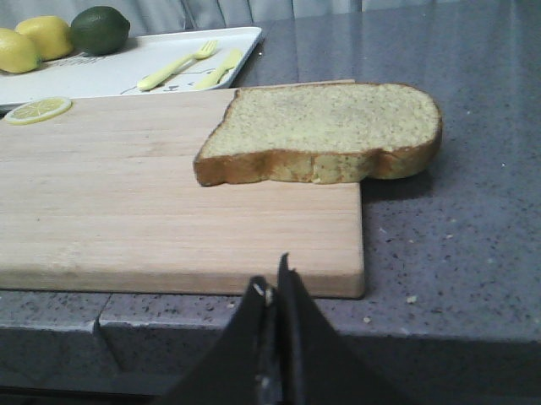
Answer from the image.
Input: How far forward, along the gripper's axis, is the wooden cutting board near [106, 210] from the tips of the jaws?
A: 10.3 inches
B: 4.8 inches
Output: B
Input: In 3D, how far are the fingertips from the bread slice?
A: 3.6 inches
B: 6.1 inches
Output: B
Input: Which way should I jog the tool to line it up with the wooden cutting board, left or right?
A: left
B: right
Output: A
